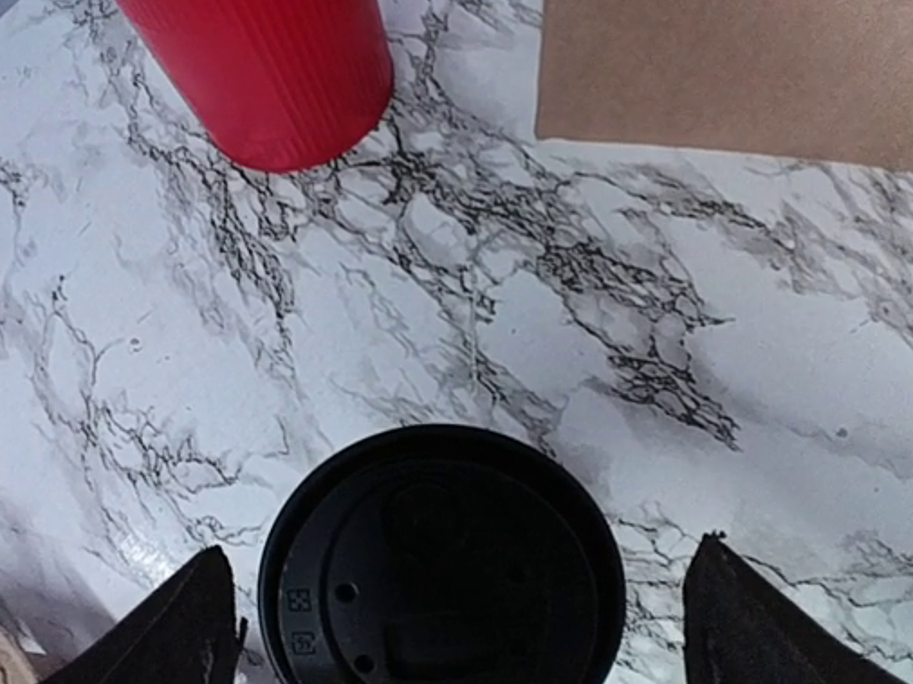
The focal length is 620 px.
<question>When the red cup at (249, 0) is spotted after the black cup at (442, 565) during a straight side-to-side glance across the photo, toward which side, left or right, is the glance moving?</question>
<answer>left</answer>
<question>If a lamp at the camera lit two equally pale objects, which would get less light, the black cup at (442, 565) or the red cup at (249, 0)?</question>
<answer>the red cup</answer>
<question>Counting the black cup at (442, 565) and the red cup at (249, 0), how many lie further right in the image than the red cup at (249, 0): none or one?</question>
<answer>one</answer>
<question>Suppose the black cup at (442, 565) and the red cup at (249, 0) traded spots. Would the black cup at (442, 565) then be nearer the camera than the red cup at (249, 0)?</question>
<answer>no</answer>
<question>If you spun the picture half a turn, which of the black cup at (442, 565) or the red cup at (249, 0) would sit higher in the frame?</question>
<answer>the black cup</answer>
